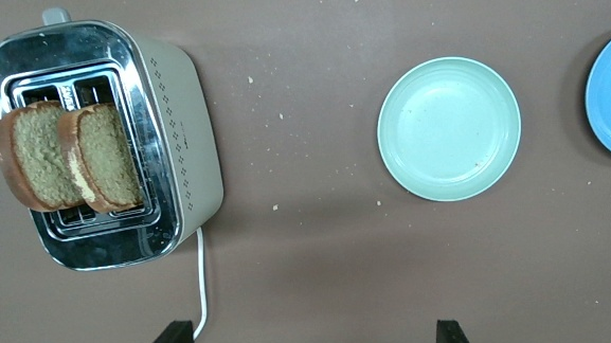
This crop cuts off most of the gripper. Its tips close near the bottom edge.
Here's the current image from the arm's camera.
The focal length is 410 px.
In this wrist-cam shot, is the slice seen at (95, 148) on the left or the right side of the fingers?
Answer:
left
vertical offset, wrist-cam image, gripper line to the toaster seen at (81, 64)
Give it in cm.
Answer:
up: 14.7
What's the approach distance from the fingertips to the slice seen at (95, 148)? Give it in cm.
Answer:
22.4
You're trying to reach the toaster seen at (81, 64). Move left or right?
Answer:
left
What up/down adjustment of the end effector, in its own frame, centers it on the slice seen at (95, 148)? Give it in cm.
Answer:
up: 6.6
